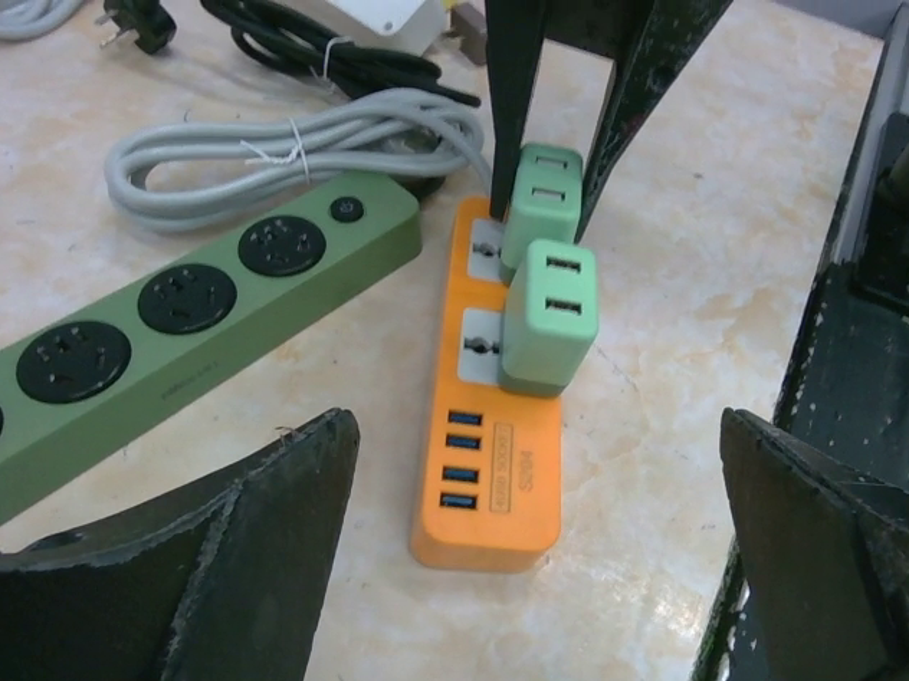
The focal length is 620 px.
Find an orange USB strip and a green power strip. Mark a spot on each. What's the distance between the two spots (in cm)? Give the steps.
Orange USB strip: pixel (486, 525), depth ≈ 20.8 cm
Green power strip: pixel (49, 402), depth ≈ 21.6 cm
Offset across the image ≈ 16.0 cm
Depth offset = 21.6 − 20.8 = 0.8 cm
Distance = √(offset across the image² + depth offset²) = √(16.0² + 0.8²) = 16.0 cm
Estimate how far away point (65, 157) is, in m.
0.326
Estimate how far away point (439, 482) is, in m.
0.211
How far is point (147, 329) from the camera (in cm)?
23.9
